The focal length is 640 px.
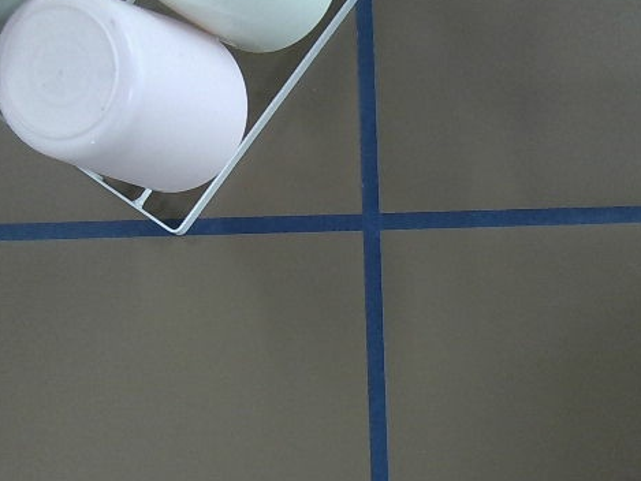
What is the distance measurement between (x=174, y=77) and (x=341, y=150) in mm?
161

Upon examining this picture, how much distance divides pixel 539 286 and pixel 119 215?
0.814 ft

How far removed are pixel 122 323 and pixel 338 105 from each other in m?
0.179

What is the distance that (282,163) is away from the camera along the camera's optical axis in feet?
1.236

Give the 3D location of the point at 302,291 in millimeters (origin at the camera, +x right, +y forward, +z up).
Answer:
(-10, 369, -30)

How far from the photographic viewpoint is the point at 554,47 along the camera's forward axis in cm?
38.3

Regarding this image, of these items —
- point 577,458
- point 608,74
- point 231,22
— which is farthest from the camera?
point 608,74

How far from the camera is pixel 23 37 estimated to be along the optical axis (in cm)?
21.3

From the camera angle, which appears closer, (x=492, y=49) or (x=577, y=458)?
(x=577, y=458)

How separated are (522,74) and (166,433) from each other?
296 mm

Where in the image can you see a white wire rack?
[294,77]

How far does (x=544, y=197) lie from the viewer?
0.374m

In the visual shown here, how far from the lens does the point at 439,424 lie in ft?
1.184

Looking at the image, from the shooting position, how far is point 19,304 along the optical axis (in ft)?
1.209

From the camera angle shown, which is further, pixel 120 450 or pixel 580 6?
pixel 580 6

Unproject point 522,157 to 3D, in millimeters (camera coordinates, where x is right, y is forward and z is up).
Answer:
(118, 377, 48)

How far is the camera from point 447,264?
1.215 ft

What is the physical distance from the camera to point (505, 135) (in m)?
0.378

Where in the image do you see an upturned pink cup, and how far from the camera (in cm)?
(120,90), 21.1 cm
